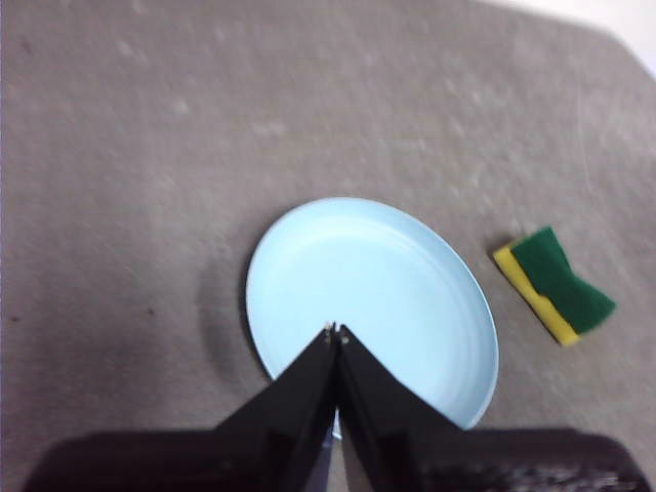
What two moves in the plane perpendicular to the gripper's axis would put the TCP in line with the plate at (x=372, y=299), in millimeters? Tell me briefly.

It's 30mm right and 99mm down.

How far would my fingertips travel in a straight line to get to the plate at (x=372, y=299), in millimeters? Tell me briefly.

The distance from the fingertips to the plate is 244mm.

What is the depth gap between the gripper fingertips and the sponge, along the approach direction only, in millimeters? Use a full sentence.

Along the tool axis, the sponge sits beyond the tool tip by 281mm.

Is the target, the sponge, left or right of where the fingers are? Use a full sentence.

Compared with the jaws, the sponge is off to the right.

